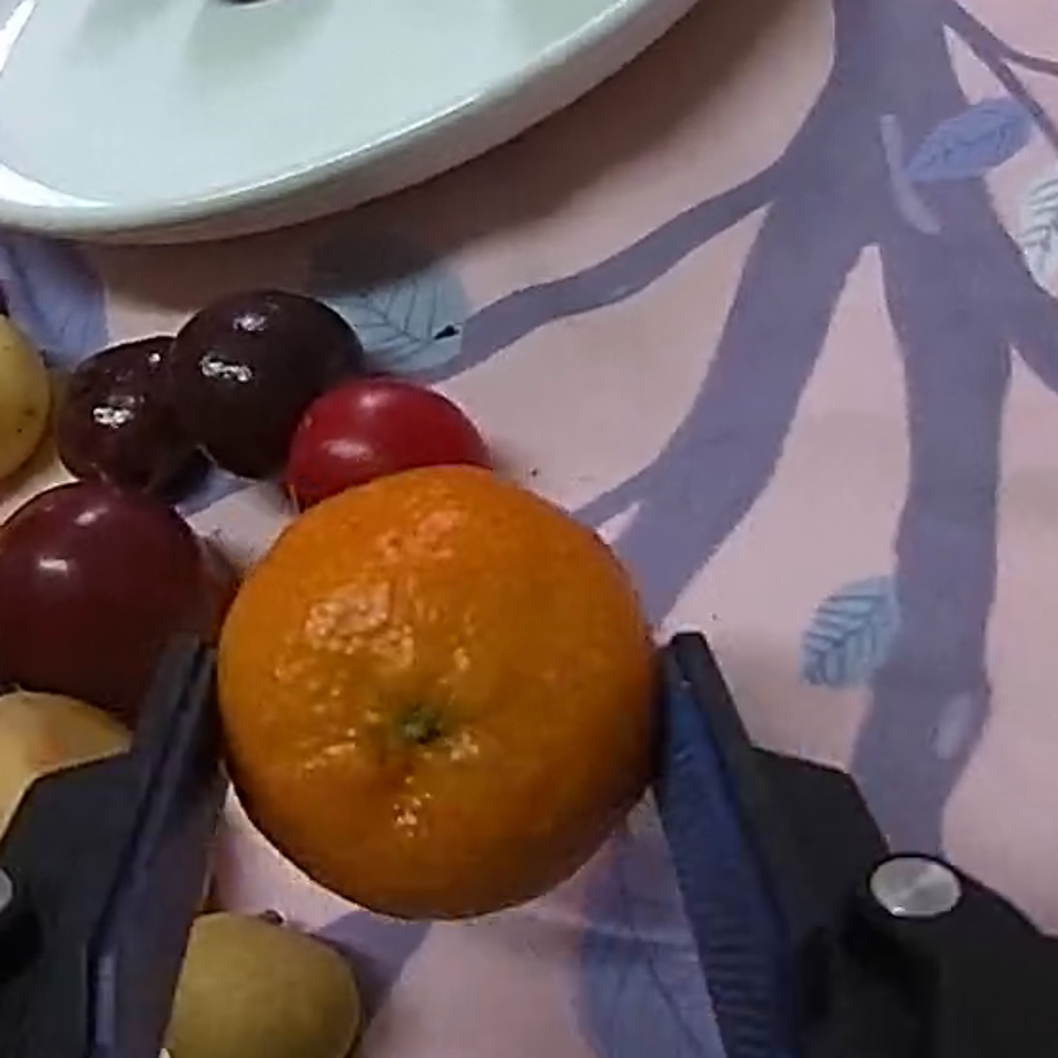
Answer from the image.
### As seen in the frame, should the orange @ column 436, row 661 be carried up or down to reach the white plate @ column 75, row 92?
Up.

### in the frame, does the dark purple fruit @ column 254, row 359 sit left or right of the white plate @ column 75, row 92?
Right.

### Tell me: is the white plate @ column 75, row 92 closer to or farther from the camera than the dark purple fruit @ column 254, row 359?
Farther.

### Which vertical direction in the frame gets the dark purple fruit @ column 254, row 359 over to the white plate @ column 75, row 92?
Up.

